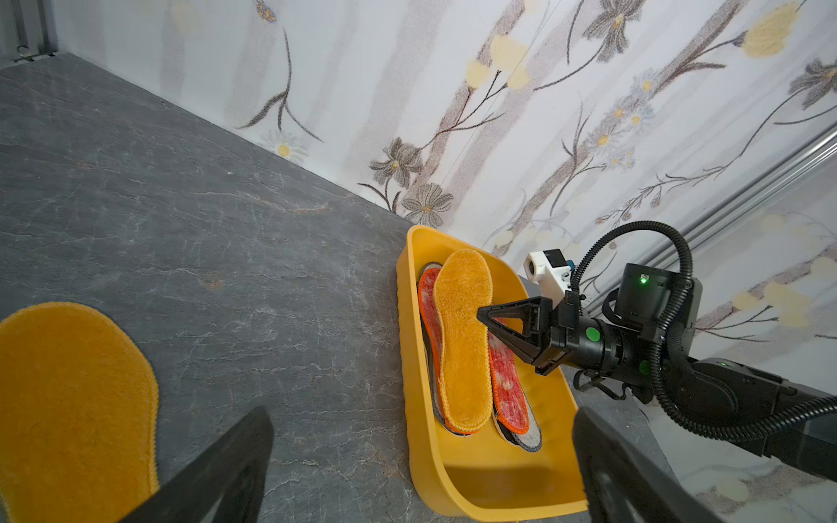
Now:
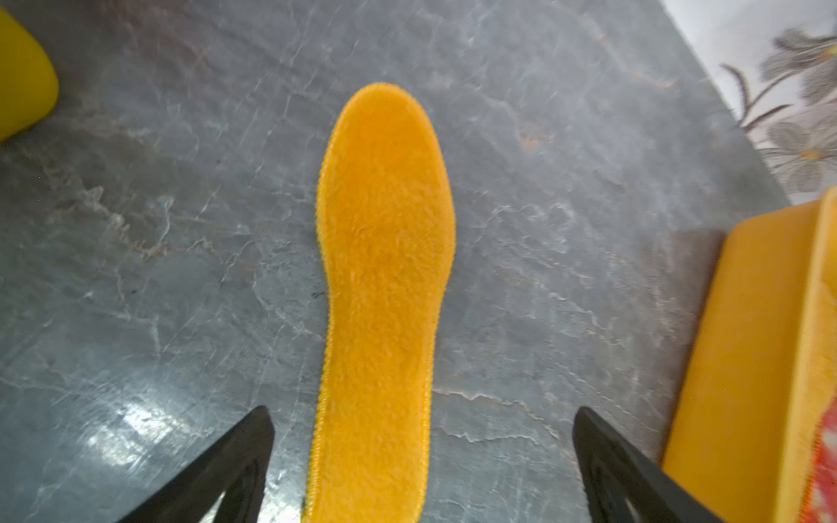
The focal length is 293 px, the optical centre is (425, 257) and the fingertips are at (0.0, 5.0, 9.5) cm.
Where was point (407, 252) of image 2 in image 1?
[97, 416]
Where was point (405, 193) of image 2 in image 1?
[82, 373]
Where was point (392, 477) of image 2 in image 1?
out of view
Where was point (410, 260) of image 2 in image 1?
[103, 420]
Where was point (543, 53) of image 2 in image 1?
[209, 225]
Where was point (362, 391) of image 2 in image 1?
out of view
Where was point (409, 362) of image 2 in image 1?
[126, 499]
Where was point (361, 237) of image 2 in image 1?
[33, 432]
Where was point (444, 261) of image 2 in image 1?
[146, 402]
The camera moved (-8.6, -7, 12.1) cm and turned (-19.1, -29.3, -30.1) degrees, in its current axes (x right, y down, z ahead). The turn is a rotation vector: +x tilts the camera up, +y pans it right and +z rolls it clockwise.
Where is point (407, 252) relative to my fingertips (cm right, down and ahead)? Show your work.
In image 1: (97, 416)
Lens distortion: small
With the camera's turn undone = (97, 416) rotated by (19.1, 29.3, 30.1) degrees = (325, 188)
Parallax in x = 325 - 407 = -82 px
Pixels from centre = 325 - 425 = -100 px
Depth = (focal length * move right - pixels from centre * move ahead) / parallax = (293 * (-8.6) - (-100) * 12.1) / (-82) = (-2519.8 - (-1210)) / (-82) = -1309.8 / (-82) = 16.0 cm
Right of the camera = (x - centre x) * depth / focal length = (407 - 425) * 16.0 / 293 = -1.0 cm
Down from the camera = (y - centre y) * depth / focal length = (252 - 257) * 16.0 / 293 = -0.3 cm
From the fingertips = (right, down, depth) - fingertips = (-1.0, -0.3, 16.0) - (0.0, 5.0, 9.5) = (-1.0, -5.3, 6.5) cm
Between the fingers? no
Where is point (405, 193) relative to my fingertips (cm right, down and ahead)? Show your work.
In image 1: (82, 373)
Lens distortion: small
With the camera's turn undone = (82, 373) rotated by (19.1, 29.3, 30.1) degrees = (325, 156)
Parallax in x = 325 - 405 = -80 px
Pixels from centre = 325 - 425 = -100 px
Depth = (focal length * move right - pixels from centre * move ahead) / parallax = (293 * (-8.6) - (-100) * 12.1) / (-80) = (-2519.8 - (-1210)) / (-80) = -1309.8 / (-80) = 16.4 cm
Right of the camera ~ -1.1 cm
Down from the camera ~ -3.4 cm
From the fingertips = (right, down, depth) - fingertips = (-1.1, -3.4, 16.4) - (0.0, 5.0, 9.5) = (-1.1, -8.4, 6.9) cm
Between the fingers? no
